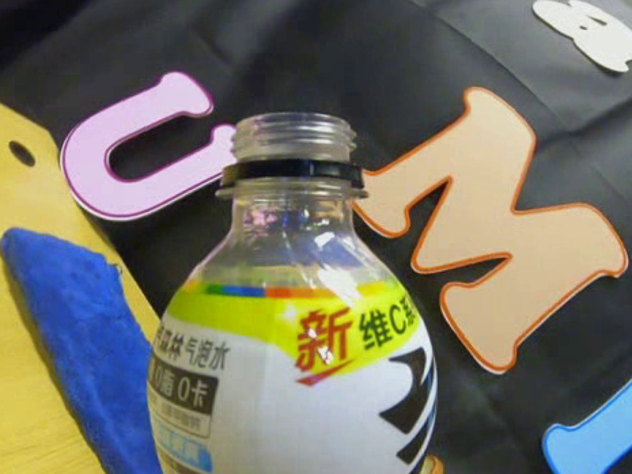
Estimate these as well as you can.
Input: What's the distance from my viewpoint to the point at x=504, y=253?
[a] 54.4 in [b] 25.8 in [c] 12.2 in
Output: [b]
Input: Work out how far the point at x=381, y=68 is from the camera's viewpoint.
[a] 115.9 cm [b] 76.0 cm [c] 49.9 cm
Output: [b]
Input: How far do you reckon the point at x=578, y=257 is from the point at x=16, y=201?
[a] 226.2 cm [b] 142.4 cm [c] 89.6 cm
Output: [c]
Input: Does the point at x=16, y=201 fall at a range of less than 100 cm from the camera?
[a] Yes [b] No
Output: [a]
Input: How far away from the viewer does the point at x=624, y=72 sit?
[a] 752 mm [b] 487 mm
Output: [a]
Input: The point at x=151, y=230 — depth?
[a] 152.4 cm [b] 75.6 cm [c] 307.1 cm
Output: [b]
